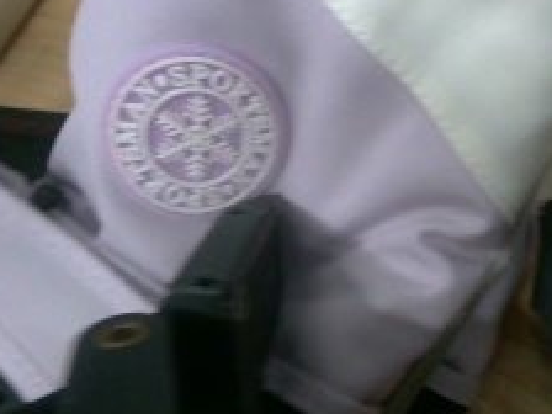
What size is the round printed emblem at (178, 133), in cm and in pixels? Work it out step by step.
Actual span ~ 3.3 cm
Edge pixels: (109, 133), (282, 133)
Span in pixels = 282 - 109 = 173 px
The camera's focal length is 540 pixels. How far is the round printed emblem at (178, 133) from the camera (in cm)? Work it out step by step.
Distance = focal length * actual span / span in pixels = 540 * 3.3 / 173 = 10.3 cm
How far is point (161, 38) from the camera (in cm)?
9.7
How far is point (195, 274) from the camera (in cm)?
7.4
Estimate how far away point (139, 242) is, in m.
0.105
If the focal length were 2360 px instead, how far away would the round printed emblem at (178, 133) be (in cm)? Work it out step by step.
Distance = focal length * actual span / span in pixels = 2360 * 3.3 / 173 = 45.0 cm
